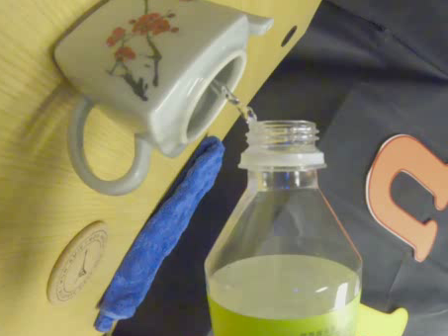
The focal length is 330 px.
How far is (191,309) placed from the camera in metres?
0.60

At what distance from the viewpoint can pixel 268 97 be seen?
750mm

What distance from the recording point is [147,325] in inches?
23.21

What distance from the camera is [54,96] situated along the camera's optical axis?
140 millimetres

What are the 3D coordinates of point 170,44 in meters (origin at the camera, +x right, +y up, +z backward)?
(-0.020, 0.049, -0.102)

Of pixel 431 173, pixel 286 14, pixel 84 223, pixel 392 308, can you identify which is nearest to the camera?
pixel 84 223

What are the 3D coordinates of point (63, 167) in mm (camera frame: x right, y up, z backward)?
(-101, 3, -180)

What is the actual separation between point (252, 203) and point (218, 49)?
65mm

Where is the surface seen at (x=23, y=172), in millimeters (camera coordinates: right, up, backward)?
(-109, 1, -144)

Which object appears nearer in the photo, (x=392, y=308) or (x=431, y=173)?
(x=392, y=308)

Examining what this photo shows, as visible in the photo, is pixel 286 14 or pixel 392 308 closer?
pixel 286 14

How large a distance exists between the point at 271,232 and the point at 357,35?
956 mm

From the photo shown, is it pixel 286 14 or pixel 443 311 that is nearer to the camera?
pixel 286 14

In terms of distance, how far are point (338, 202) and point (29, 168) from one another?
2.210 feet

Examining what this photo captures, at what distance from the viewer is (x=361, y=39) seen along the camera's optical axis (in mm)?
833

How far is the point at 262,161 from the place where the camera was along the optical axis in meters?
0.12

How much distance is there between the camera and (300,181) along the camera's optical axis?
11.4 cm

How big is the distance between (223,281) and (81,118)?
9.8cm

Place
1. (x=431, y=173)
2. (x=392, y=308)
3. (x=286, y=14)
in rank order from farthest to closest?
(x=431, y=173) > (x=392, y=308) > (x=286, y=14)

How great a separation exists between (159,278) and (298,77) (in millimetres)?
637

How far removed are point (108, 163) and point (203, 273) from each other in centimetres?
47.3

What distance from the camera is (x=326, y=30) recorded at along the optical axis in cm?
82.9

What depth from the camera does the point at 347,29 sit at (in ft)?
2.74
